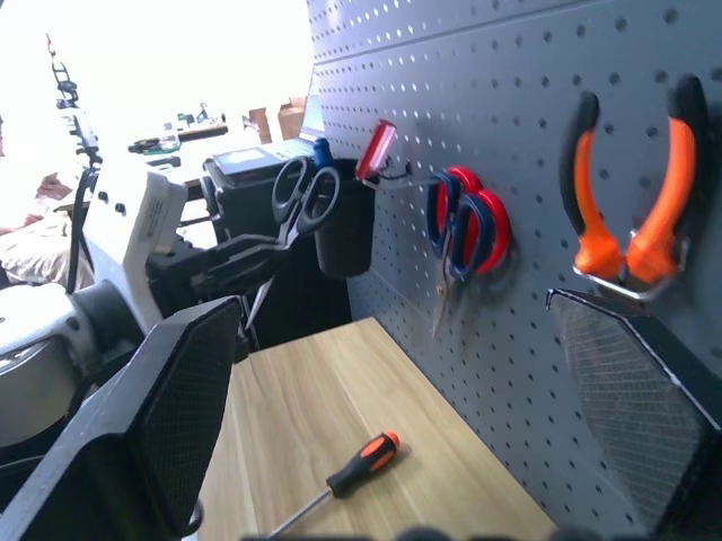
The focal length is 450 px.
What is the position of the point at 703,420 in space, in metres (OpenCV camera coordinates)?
(0.048, 0.021, 0.061)

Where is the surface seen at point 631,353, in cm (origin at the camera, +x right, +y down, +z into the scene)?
(4.6, 1.4, 7.5)

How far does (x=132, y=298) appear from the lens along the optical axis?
224mm

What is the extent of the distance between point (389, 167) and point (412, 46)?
13.4 centimetres

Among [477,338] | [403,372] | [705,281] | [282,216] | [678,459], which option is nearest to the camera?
[678,459]

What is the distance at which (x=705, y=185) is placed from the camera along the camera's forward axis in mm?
193

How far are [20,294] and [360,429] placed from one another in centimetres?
36.6

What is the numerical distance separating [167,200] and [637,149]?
0.231 metres

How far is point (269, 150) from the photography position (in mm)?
951

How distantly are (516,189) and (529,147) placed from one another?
3.3 cm

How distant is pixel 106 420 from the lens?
0.201ft

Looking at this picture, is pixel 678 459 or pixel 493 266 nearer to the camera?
pixel 678 459

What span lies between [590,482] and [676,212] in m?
0.216

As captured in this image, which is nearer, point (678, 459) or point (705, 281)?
point (678, 459)

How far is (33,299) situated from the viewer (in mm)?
218

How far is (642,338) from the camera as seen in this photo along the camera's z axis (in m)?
0.073

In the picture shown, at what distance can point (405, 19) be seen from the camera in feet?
1.256

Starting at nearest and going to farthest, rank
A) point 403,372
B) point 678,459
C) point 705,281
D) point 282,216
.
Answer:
point 678,459, point 705,281, point 282,216, point 403,372

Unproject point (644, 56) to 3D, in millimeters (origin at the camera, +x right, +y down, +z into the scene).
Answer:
(131, -98, 200)

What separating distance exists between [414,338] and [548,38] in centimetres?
38.9

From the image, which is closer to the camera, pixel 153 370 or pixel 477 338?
pixel 153 370

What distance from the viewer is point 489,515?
0.385 m

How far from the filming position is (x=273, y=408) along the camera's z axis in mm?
552
